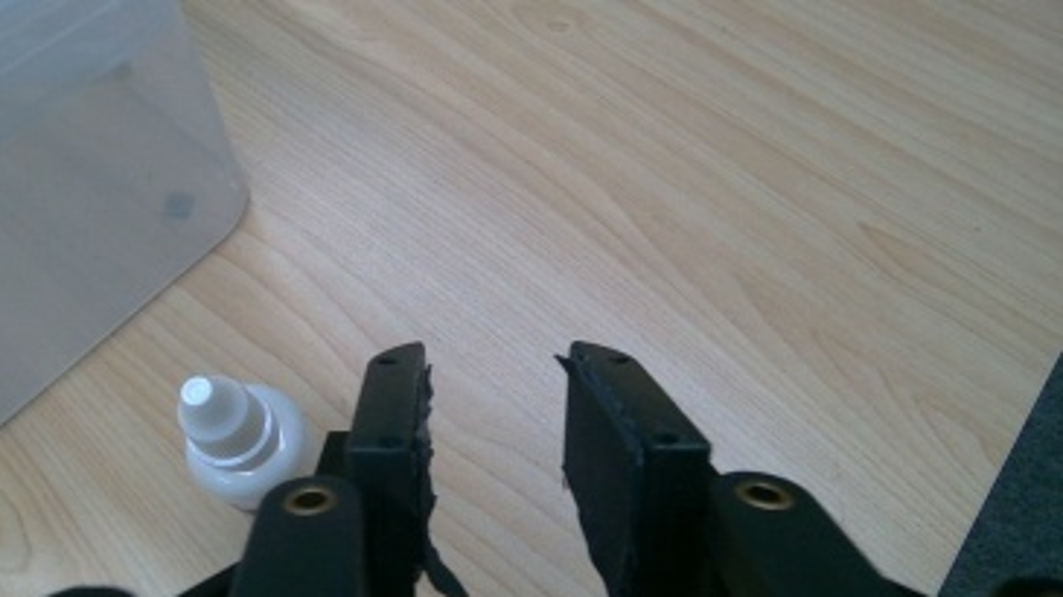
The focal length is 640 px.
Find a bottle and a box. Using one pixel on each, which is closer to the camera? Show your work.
Bottle: at (234, 438), depth ~ 13.9 cm
Box: at (4, 219), depth ~ 16.1 cm
Comparison: 13.9 < 16.1
Closer: bottle
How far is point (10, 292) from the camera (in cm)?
17.8
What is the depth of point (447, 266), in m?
0.238
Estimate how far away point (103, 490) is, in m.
0.202
